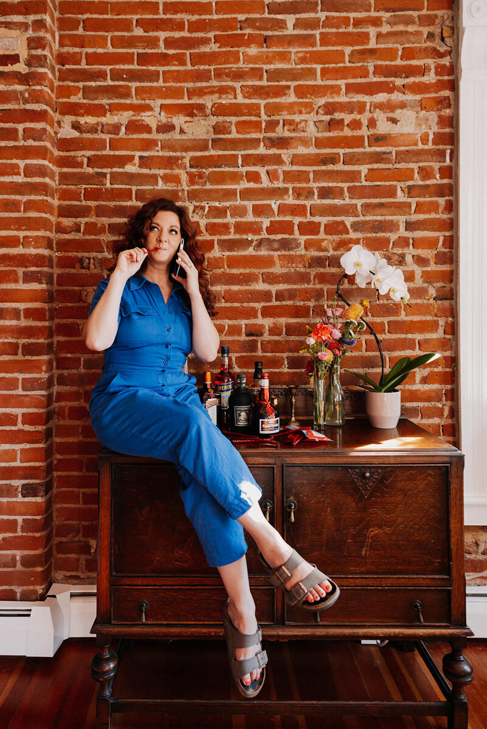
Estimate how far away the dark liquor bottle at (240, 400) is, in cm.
194.6
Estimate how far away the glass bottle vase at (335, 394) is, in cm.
206.2
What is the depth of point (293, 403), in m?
2.135
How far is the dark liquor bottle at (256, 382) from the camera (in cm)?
199.7
